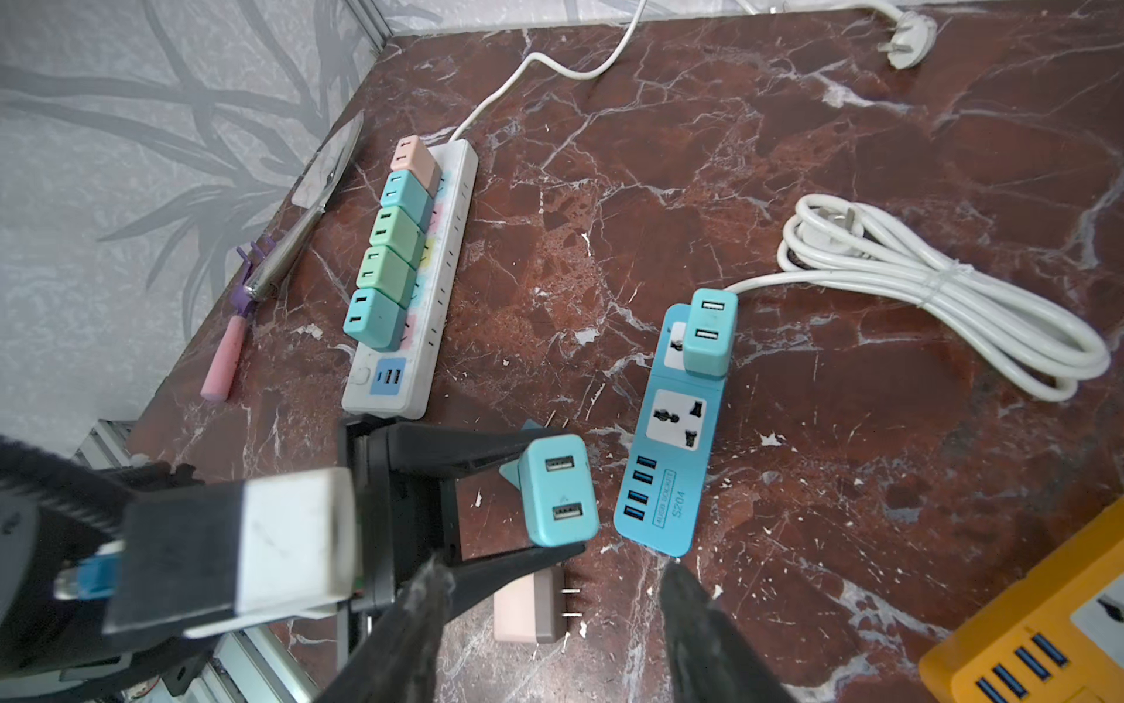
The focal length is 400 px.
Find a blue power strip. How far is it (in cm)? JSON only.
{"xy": [669, 486], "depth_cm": 25.6}
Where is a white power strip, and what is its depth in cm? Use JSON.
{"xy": [454, 243], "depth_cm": 42.5}
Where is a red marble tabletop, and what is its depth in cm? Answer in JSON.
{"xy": [791, 152], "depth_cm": 34.4}
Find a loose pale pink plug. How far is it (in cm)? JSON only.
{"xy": [525, 612], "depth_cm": 26.3}
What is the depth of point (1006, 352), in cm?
22.9
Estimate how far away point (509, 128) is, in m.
0.484
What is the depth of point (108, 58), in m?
0.483
